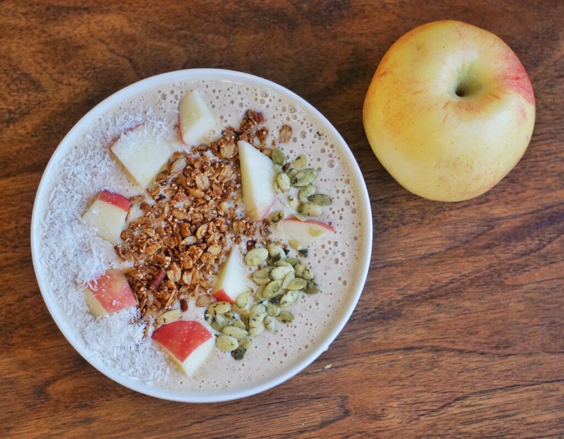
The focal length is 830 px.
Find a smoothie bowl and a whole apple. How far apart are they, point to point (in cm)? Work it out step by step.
Smoothie bowl: at (201, 235), depth ≈ 37.9 cm
Whole apple: at (449, 110), depth ≈ 35.7 cm
Difference in the image plane ≈ 12.2 cm
Depth difference = 37.9 − 35.7 = 2.2 cm
Straight-line distance = √(difference in the image plane² + depth difference²) = √(12.2² + 2.2²) = 12.4 cm
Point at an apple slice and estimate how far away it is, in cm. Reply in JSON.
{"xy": [256, 181], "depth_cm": 37.6}
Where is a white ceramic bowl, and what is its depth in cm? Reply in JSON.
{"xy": [222, 77], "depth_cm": 38.1}
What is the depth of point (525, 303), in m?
0.409
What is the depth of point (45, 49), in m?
0.396
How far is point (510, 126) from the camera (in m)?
0.362
